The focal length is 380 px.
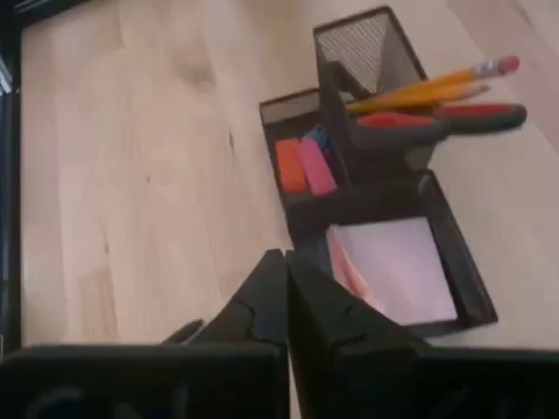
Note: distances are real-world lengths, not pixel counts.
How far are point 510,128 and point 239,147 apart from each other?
222 millimetres

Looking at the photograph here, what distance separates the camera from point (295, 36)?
1.287 feet

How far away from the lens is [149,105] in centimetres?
38.7

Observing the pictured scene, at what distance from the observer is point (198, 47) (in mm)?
407

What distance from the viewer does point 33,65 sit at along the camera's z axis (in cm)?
43.8

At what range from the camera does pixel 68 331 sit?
0.308m

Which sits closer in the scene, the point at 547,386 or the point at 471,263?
the point at 547,386

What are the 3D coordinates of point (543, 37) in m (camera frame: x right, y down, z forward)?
(0.227, -0.149, 0.350)

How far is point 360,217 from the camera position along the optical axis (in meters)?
0.298

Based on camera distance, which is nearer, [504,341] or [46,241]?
[504,341]

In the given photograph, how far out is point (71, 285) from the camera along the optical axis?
324 millimetres

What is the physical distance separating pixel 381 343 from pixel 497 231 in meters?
0.274

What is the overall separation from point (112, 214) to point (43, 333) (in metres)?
0.118

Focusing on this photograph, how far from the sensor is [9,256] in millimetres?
341

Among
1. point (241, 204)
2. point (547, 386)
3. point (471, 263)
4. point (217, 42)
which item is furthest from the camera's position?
point (217, 42)

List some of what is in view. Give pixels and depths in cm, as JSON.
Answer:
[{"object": "pink eraser", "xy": [304, 163], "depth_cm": 32.3}, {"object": "pink sticky-note block", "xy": [393, 268], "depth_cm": 28.1}]

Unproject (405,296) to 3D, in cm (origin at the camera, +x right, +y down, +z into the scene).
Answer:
(8.7, 6.0, 27.2)

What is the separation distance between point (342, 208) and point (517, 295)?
131 millimetres
